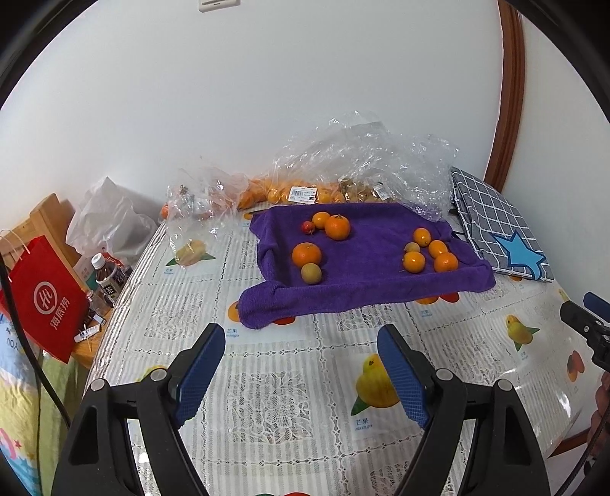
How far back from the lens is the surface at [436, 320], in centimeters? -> 26.8 cm
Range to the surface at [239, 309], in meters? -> 0.261 m
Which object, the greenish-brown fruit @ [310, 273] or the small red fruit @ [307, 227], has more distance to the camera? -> The small red fruit
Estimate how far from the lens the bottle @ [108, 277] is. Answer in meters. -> 0.350 m
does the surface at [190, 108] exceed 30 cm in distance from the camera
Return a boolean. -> True
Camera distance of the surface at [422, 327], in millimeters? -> 260 mm
